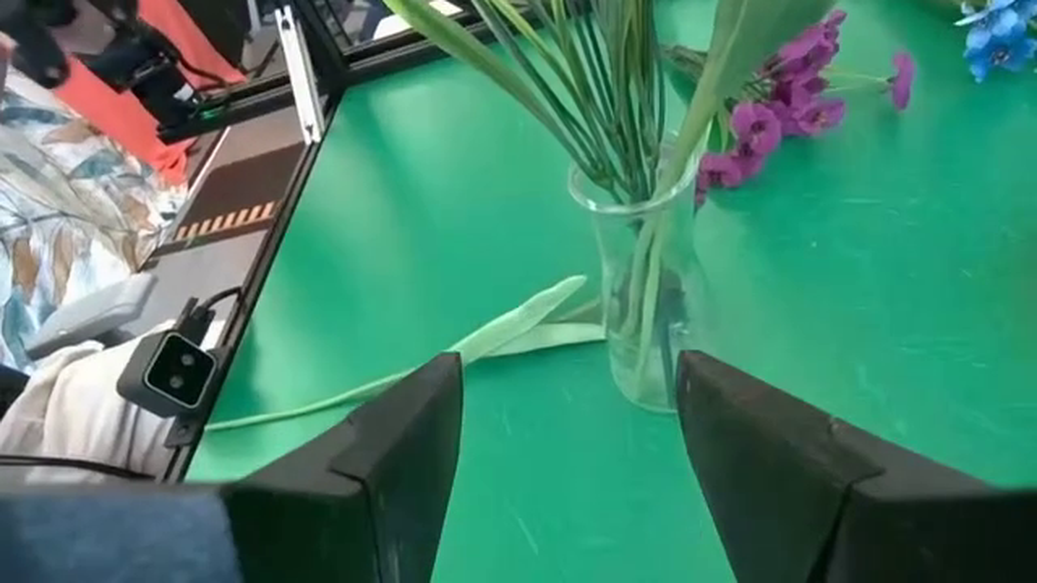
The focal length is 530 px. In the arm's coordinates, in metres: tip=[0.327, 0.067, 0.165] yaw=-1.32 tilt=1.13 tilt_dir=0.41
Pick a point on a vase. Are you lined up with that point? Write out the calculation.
Vase: at (653, 282)
Where the gripper would land, going straight down: (658, 579)
Offset right in the picture ≈ 0.024 m
Offset up in the picture ≈ 0.077 m
Picture right, in the arm's axes = (cos(yaw), sin(yaw)) = (cos(-1.32), sin(-1.32)) = (0.248, -0.969)
Picture up, in the arm's axes = (-sin(yaw), cos(yaw)) = (0.969, 0.248)
Move = offset right × picture right + offset up × picture up = 0.024 × (0.248, -0.969) + 0.077 × (0.969, 0.248) = (0.081, -0.004) m
Goal = tip + move = (0.327, 0.067) + (0.081, -0.004) = (0.408, 0.063) m
Length of the move = √(0.081² + (-0.004)²) = 0.081 m
Lined up (within 0.02 m)? 0.081 ≥ 0.02, so no
